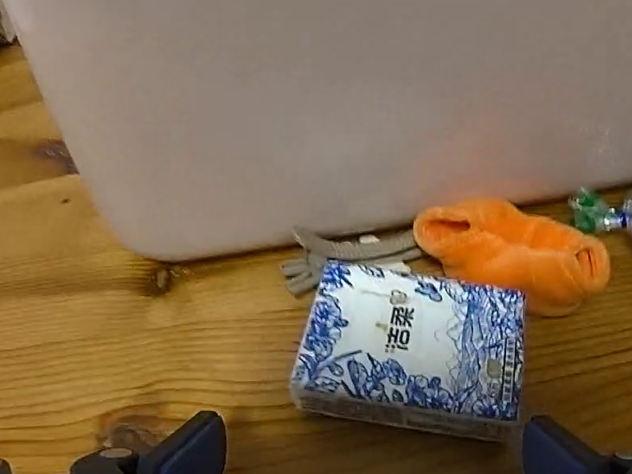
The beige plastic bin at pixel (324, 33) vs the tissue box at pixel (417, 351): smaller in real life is the tissue box.
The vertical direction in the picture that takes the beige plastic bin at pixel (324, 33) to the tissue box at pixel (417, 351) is down.
